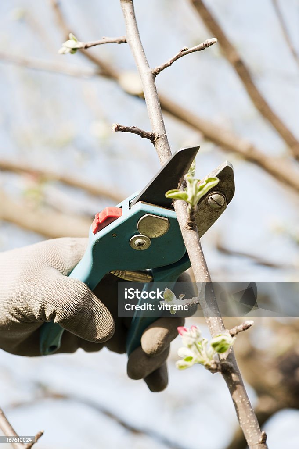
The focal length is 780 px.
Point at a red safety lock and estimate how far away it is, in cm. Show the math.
Position in the image: (106, 218)
Opposite edges: (92, 228), (120, 207)
Apparent size = sqrt((120 - 92)^2 + (228 - 207)^2) = 35 px
Actual size: about 2.6 cm
Depth = focal length * actual size / apparent size = 780 * 2.6 / 35 = 57.9 cm
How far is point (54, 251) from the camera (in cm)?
64.4
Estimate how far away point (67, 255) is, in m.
0.647
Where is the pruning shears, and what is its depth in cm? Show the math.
Position in the image: (144, 238)
Opposite edges: (41, 353), (223, 162)
Apparent size = sqrt((223 - 41)^2 + (353 - 162)^2) = 264 px
Actual size: about 19.6 cm
Depth = focal length * actual size / apparent size = 780 * 19.6 / 264 = 57.9 cm
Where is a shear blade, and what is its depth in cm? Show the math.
Position in the image: (222, 188)
Opposite edges: (199, 235), (231, 164)
Apparent size = sqrt((231 - 199)^2 + (235 - 164)^2) = 78 px
Actual size: about 5.5 cm
Depth = focal length * actual size / apparent size = 780 * 5.5 / 78 = 55.0 cm
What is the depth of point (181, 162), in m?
0.538
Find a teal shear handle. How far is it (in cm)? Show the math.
Position in the image: (119, 258)
Opposite edges: (39, 347), (167, 210)
Apparent size = sqrt((167 - 39)^2 + (347 - 210)^2) = 187 px
Actual size: about 14.4 cm
Depth = focal length * actual size / apparent size = 780 * 14.4 / 187 = 60.1 cm
